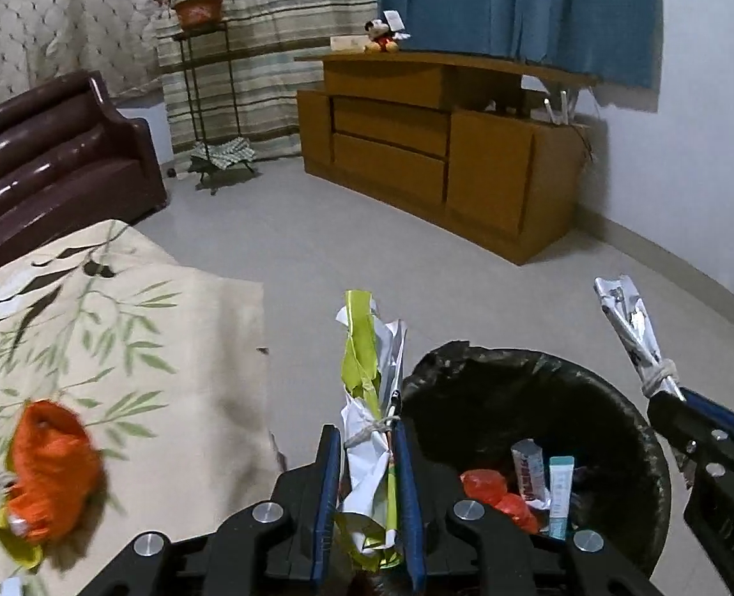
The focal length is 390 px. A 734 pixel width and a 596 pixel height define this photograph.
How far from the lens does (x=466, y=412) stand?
0.32m

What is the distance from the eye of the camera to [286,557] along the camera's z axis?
0.207 ft

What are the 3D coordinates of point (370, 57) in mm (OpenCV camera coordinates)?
(14, -927, 1300)

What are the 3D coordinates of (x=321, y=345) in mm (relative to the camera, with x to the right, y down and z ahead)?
(-125, 129, 1054)

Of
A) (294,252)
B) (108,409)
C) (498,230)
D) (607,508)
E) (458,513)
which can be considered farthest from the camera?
(294,252)

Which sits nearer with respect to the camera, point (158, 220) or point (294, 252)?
point (294, 252)

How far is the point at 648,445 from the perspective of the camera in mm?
228

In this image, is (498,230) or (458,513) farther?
(498,230)

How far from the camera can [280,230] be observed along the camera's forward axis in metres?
1.60

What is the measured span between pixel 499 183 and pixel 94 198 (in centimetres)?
180.1

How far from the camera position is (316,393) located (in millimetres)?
926

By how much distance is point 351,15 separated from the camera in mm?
1854

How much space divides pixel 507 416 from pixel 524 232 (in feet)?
3.51

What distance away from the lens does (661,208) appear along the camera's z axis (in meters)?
1.23

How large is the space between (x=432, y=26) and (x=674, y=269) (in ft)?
5.14

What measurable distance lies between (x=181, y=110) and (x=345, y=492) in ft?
8.56

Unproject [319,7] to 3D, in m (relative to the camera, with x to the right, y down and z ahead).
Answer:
(-0.272, -1.702, 1.806)

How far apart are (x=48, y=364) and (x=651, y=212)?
178.9cm

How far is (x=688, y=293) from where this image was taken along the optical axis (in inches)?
47.77

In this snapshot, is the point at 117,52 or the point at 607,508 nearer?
the point at 607,508

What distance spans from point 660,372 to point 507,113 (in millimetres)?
1281

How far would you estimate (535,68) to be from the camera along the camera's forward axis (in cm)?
100.3

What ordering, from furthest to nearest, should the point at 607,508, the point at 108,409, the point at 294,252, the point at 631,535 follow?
the point at 294,252
the point at 607,508
the point at 631,535
the point at 108,409
